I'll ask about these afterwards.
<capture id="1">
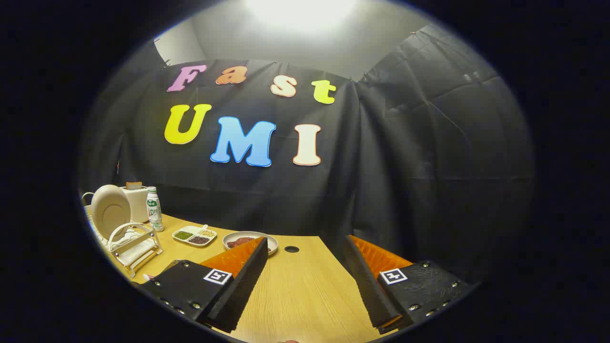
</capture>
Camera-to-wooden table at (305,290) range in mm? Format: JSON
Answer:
{"answer_mm": 271}
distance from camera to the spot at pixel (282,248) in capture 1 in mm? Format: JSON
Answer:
{"answer_mm": 505}
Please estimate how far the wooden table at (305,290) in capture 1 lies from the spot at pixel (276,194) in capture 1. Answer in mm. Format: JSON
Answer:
{"answer_mm": 641}
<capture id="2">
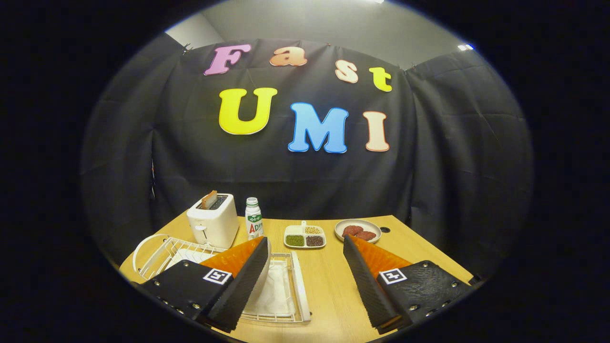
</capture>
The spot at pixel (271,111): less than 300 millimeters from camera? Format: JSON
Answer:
{"answer": false}
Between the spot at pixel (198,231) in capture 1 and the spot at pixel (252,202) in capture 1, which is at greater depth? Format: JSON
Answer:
{"answer": "spot at pixel (252,202) in capture 1"}
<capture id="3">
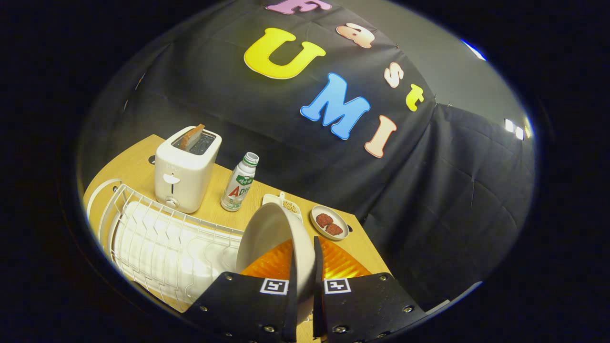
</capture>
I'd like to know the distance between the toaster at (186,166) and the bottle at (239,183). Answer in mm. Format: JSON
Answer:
{"answer_mm": 146}
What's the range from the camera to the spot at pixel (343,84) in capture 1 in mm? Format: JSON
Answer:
{"answer_mm": 1096}
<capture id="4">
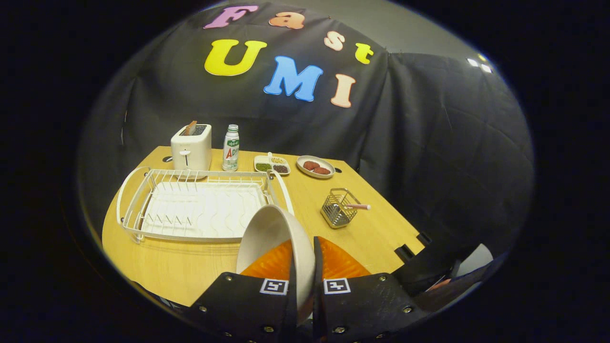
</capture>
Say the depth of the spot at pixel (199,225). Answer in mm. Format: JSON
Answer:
{"answer_mm": 307}
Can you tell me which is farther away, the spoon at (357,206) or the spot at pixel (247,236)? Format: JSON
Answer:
{"answer": "spoon at (357,206)"}
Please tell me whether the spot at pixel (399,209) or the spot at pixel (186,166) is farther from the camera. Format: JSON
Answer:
{"answer": "spot at pixel (399,209)"}
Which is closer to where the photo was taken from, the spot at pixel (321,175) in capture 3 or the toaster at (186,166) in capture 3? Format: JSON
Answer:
{"answer": "toaster at (186,166) in capture 3"}
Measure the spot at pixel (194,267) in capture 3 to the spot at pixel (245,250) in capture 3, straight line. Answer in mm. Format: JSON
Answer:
{"answer_mm": 146}
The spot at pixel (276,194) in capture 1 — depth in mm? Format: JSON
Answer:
{"answer_mm": 856}
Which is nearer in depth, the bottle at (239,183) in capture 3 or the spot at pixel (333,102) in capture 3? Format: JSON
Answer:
{"answer": "bottle at (239,183) in capture 3"}
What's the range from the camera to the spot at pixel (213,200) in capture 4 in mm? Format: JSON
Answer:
{"answer_mm": 397}
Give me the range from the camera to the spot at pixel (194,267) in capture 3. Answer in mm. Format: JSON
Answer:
{"answer_mm": 195}
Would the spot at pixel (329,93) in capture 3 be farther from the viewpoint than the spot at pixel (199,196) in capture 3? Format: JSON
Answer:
{"answer": true}
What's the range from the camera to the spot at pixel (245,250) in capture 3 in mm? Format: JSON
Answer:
{"answer_mm": 212}
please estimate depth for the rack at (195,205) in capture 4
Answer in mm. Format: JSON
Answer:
{"answer_mm": 354}
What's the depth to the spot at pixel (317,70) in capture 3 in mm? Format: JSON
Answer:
{"answer_mm": 572}
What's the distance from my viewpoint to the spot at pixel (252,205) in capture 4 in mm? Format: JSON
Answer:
{"answer_mm": 434}
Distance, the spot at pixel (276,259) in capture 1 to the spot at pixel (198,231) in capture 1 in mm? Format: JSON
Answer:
{"answer_mm": 347}
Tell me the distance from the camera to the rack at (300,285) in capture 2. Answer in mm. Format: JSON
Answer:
{"answer_mm": 206}
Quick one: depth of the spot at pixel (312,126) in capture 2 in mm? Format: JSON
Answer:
{"answer_mm": 828}
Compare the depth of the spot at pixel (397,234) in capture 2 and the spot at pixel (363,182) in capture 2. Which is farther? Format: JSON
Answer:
{"answer": "spot at pixel (363,182) in capture 2"}
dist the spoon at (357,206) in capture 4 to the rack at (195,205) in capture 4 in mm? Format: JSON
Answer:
{"answer_mm": 467}
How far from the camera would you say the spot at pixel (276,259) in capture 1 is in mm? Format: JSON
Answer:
{"answer_mm": 419}
